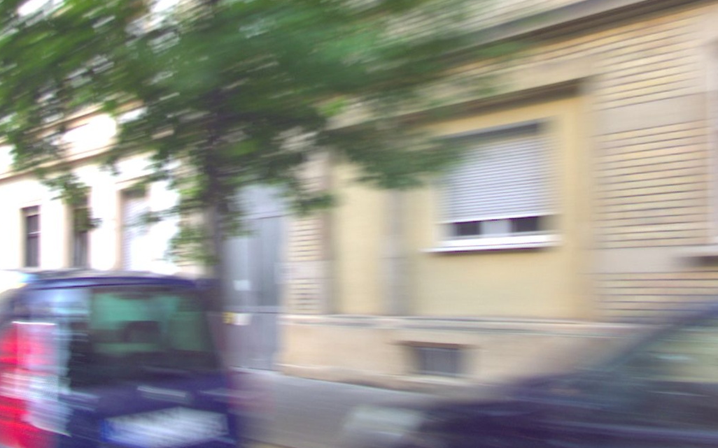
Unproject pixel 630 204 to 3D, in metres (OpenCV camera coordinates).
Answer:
(2.79, -0.18, 7.53)

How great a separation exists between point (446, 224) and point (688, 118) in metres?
3.04

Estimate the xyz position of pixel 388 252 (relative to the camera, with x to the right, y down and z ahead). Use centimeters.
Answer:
(38, 38, 937)

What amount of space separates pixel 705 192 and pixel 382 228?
397 centimetres

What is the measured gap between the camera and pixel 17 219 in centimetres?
1618

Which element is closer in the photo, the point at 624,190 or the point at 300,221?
the point at 624,190

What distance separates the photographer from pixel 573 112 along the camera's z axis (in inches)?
321

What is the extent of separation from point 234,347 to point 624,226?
5.12 m

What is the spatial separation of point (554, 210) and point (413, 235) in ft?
6.02

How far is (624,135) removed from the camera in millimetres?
7629

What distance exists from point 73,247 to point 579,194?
36.6 feet

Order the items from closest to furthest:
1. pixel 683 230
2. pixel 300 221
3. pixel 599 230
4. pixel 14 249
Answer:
pixel 683 230 → pixel 599 230 → pixel 300 221 → pixel 14 249

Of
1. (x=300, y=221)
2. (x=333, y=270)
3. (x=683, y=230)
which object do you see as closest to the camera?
(x=683, y=230)

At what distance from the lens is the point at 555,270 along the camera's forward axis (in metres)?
8.14

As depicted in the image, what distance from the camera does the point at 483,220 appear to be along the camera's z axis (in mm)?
8941

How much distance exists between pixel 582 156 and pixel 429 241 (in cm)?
215

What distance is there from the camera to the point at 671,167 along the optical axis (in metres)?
7.32

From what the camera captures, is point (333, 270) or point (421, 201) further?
point (333, 270)

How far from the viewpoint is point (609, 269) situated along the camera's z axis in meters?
7.60

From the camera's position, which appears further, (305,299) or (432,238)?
(305,299)

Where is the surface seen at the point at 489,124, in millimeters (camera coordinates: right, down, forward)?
(1577, -1172, 8804)

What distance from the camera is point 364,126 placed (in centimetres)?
692

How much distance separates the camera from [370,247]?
32.1 feet
